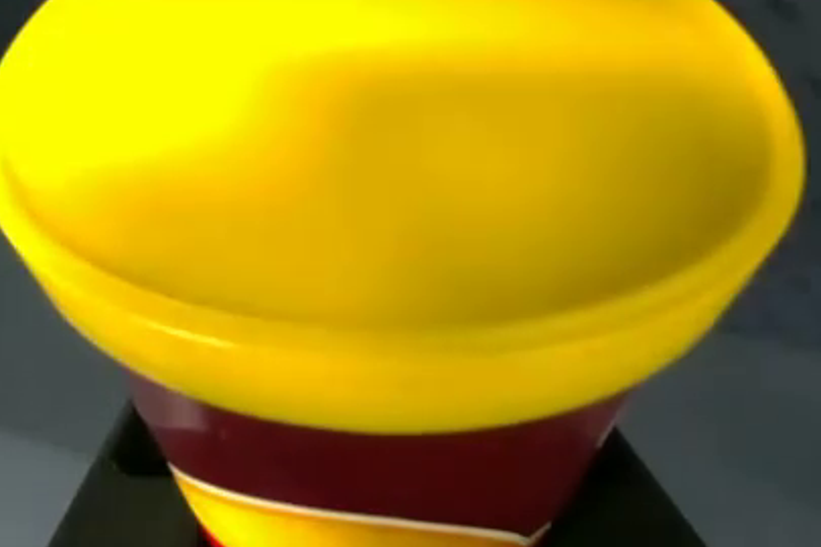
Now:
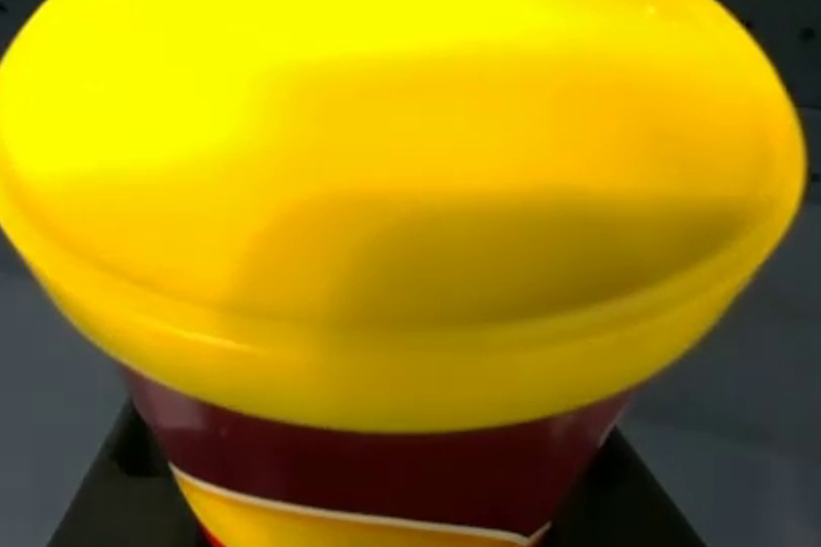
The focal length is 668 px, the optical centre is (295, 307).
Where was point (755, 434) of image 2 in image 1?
out of view
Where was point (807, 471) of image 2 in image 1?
out of view
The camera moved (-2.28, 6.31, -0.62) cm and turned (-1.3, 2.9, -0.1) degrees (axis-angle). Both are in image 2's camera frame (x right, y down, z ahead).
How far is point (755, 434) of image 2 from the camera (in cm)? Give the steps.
In image 1: out of view, so can't triangulate
Depth by eye ≈ 26.9 cm
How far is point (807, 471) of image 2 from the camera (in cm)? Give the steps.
In image 1: out of view, so can't triangulate
Depth by eye ≈ 26.1 cm
